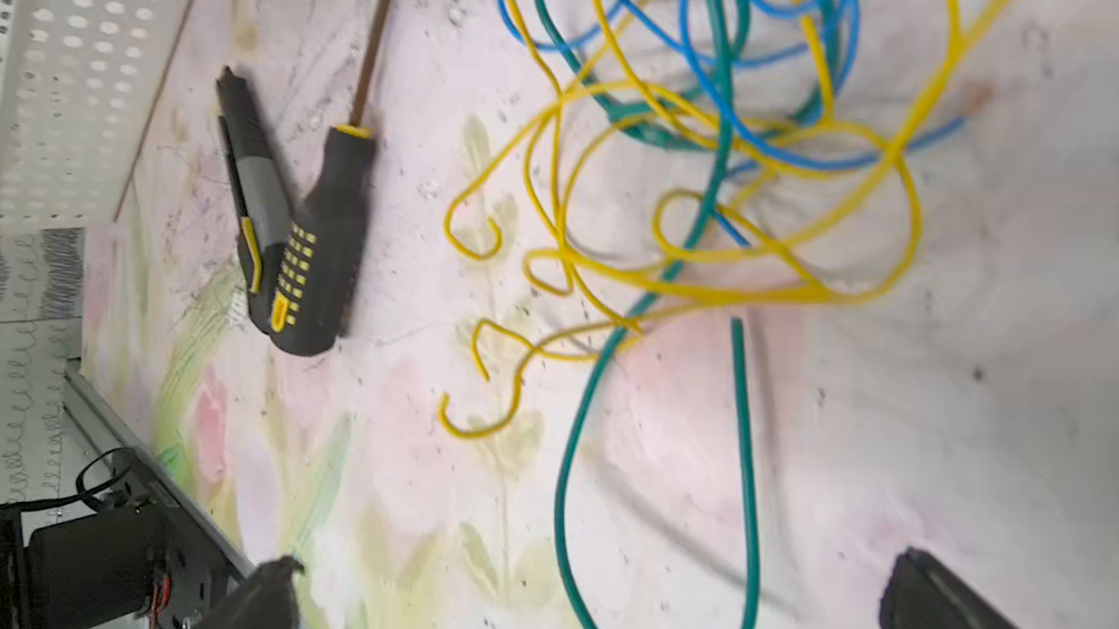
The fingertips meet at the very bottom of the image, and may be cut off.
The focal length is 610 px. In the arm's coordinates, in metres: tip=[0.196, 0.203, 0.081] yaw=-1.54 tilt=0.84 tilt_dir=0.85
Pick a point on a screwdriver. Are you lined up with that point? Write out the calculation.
Screwdriver: pixel (302, 248)
Where the gripper would land if lowered vertically: (771, 483)
Offset right in the image: about -0.184 m
Offset up in the image: about 0.059 m
Image right, in the arm's axes = (cos(yaw), sin(yaw)) = (cos(-1.54), sin(-1.54)) = (0.031, -1.000)
Image up, in the arm's axes = (-sin(yaw), cos(yaw)) = (1.000, 0.031)
Move = offset right * image right + offset up * image up = -0.184 * (0.031, -1.000) + 0.059 * (1.000, 0.031) = (0.053, 0.186) m
New position = tip + move = (0.196, 0.203) + (0.053, 0.186) = (0.249, 0.389) m
Distance to move = sqrt(0.053^2 + 0.186^2) = 0.193 m
Lined up (within 0.02 m)? 0.193 >= 0.02, so no
